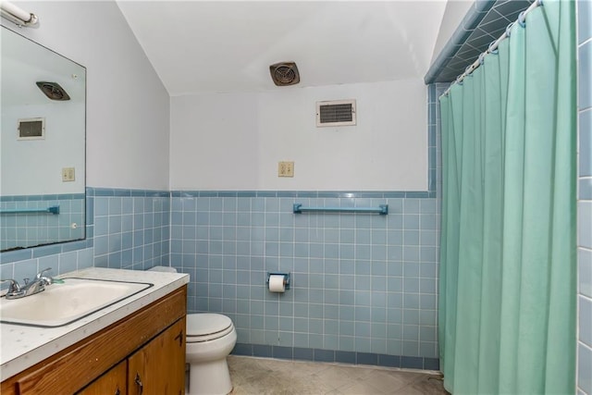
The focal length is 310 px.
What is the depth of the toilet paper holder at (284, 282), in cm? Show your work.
Edge pixels: (266, 281), (290, 281)
Real size ≈ 17.2 cm
Size in the image = 290 − 266 = 24 px
Depth = focal length × real size ÷ size in the image = 310 × 17.2 ÷ 24 = 222.2 cm
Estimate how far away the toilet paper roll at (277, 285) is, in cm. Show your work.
Edge pixels: (276, 274), (276, 292)
Real size ≈ 12.7 cm
Size in the image = 292 − 274 = 18 px
Depth = focal length × real size ÷ size in the image = 310 × 12.7 ÷ 18 = 218.7 cm
